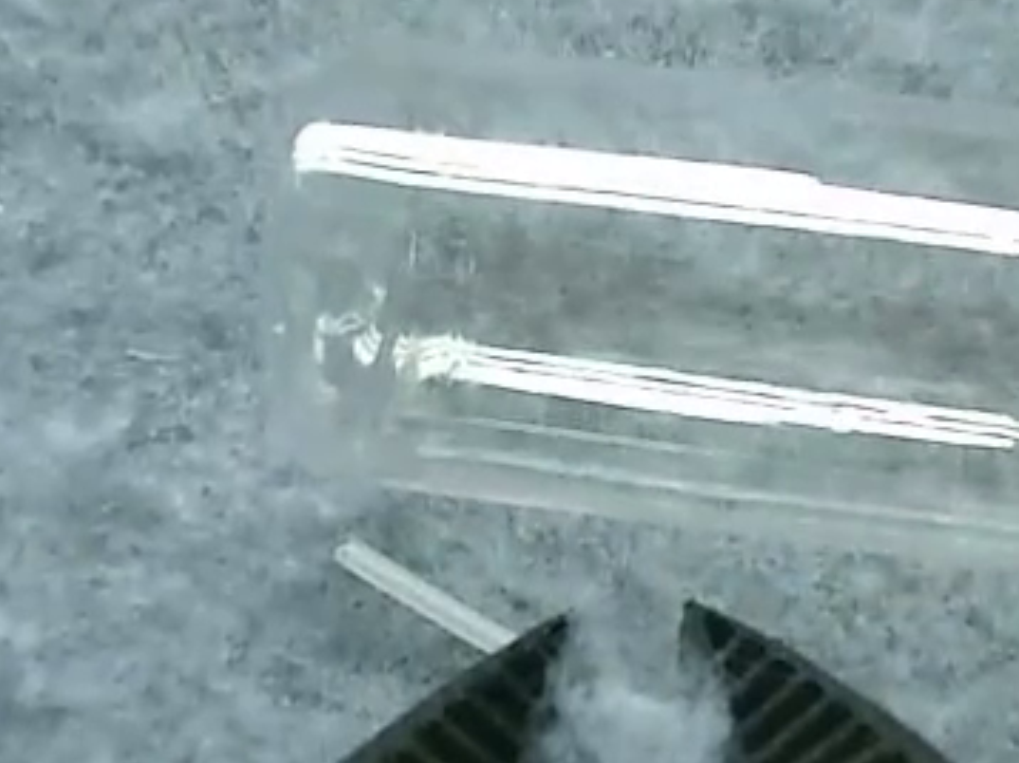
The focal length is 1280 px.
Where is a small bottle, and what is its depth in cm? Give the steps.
Location: (701, 300)
Endpoints: (888, 548), (955, 112)
Apparent size = sqrt((955 - 888)^2 + (548 - 112)^2) = 441 px
True size ≈ 4.9 cm
Depth = focal length * true size / apparent size = 1280 * 4.9 / 441 = 14.2 cm
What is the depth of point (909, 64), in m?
0.144
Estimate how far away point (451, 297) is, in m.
0.140
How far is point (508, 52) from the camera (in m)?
0.146
